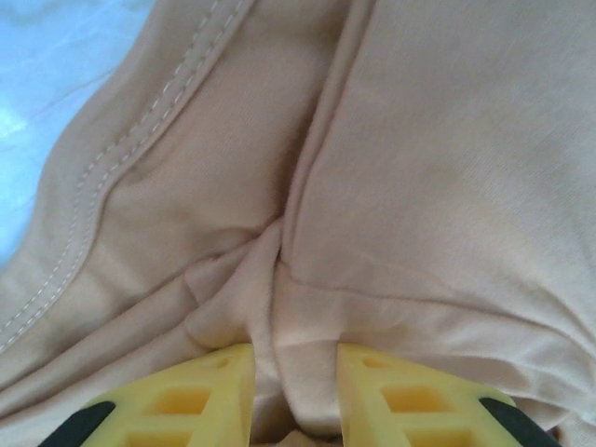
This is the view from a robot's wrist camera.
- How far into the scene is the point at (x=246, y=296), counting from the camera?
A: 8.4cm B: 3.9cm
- A
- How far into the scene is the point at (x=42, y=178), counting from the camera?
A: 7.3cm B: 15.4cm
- A
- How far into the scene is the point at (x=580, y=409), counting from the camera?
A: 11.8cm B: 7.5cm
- A
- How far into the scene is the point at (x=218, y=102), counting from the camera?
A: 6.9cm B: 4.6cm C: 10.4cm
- A
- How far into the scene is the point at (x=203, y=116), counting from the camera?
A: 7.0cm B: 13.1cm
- A
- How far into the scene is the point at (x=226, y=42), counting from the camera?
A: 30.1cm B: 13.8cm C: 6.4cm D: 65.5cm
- C
